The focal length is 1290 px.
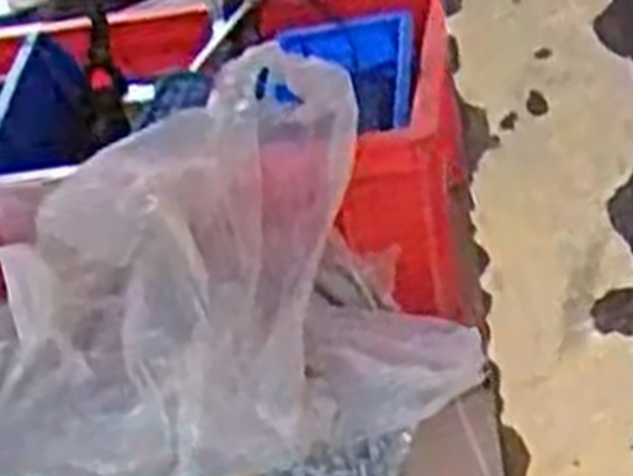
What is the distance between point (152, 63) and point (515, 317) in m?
0.751

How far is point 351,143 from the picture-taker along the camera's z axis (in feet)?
2.421

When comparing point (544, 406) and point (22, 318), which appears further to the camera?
point (22, 318)

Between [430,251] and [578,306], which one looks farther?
[430,251]

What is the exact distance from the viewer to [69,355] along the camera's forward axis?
679 millimetres

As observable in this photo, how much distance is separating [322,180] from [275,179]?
0.098 ft

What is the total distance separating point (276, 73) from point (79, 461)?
0.849ft

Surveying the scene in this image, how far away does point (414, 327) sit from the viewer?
708 mm

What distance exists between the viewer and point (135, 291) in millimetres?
688

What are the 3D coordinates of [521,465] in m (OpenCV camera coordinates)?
(0.050, 0.055, 0.310)

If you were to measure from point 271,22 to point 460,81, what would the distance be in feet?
2.086

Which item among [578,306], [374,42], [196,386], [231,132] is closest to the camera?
[578,306]

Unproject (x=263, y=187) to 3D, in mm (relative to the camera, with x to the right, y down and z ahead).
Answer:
(-29, -28, 735)

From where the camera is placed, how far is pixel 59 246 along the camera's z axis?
73.8cm

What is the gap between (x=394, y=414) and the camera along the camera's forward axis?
26.12 inches

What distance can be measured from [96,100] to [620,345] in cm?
75.7

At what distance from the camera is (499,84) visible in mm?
264

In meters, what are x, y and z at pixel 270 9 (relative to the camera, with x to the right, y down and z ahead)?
(-0.030, -0.151, 0.879)

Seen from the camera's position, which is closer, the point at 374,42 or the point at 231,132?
the point at 231,132

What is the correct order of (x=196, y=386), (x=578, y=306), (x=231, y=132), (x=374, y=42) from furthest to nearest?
(x=374, y=42)
(x=231, y=132)
(x=196, y=386)
(x=578, y=306)

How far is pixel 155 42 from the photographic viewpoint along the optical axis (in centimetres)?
97.8

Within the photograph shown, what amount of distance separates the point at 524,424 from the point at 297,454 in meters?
0.345

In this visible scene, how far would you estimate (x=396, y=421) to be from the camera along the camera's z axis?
66.4 cm
